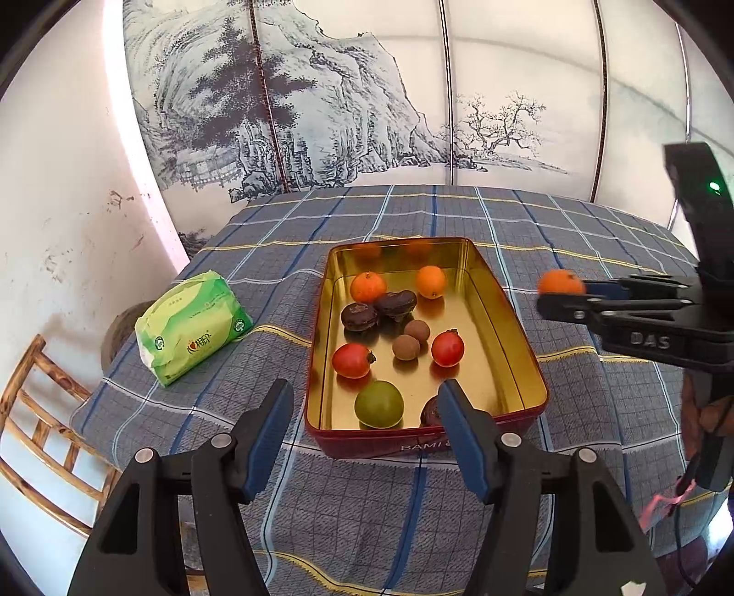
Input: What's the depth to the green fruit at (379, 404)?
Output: 19.9 cm
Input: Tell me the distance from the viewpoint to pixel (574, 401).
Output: 19.2 cm
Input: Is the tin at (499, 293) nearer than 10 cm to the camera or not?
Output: No
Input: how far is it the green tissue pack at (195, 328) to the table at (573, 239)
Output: 60.6 cm
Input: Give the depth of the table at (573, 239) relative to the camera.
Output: 40.9 cm
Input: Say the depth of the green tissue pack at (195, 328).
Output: 26.1 cm
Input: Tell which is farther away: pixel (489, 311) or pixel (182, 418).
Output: Pixel (489, 311)
